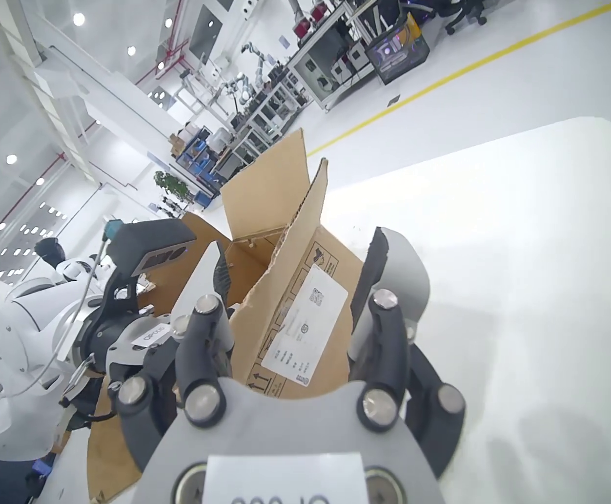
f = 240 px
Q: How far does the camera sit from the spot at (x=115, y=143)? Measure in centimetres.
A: The spot at (x=115, y=143) sits about 611.5cm away.
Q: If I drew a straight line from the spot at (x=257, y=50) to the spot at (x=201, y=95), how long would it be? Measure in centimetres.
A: roughly 177.8cm
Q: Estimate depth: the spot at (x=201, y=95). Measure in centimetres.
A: The camera is 543.9cm from the spot at (x=201, y=95).
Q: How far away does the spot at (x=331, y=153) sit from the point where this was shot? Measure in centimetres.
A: 256.7cm or so.
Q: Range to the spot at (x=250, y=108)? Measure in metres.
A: 4.922m from the camera.
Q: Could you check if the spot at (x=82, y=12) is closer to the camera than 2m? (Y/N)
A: N.
